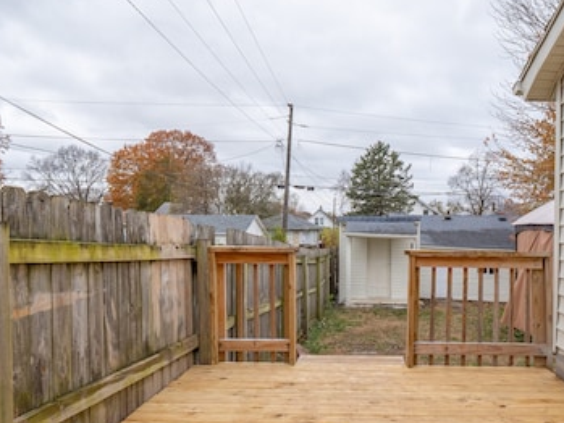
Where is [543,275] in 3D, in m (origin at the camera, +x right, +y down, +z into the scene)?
(2.15, 0.53, 3.51)

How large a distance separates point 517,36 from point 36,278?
1017 centimetres

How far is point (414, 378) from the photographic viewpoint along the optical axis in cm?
332

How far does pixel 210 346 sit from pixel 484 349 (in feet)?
7.26

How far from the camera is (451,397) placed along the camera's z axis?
285 centimetres

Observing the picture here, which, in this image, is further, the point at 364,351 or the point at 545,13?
the point at 545,13

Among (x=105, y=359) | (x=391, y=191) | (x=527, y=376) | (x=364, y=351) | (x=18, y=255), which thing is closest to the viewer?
(x=18, y=255)

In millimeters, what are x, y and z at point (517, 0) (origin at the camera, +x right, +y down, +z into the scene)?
(4842, -4322, 9137)

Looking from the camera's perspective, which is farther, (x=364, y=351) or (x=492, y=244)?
(x=492, y=244)

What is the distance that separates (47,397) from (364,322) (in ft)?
29.2

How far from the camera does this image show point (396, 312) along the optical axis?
39.5 feet

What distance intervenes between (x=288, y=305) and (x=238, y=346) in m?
0.56

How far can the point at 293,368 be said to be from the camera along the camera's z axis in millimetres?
3673

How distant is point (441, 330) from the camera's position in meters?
8.93

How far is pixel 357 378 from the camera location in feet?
11.1

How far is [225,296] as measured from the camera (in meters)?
4.08

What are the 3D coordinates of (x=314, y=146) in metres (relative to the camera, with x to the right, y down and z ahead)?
(2.03, -3.66, 27.23)

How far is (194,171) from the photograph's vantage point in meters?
31.5

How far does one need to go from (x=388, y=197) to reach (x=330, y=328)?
24830 mm

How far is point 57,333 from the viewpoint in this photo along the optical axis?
225cm

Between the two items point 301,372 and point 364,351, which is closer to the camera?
point 301,372

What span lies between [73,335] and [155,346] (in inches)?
36.3

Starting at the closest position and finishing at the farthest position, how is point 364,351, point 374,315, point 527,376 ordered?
point 527,376, point 364,351, point 374,315
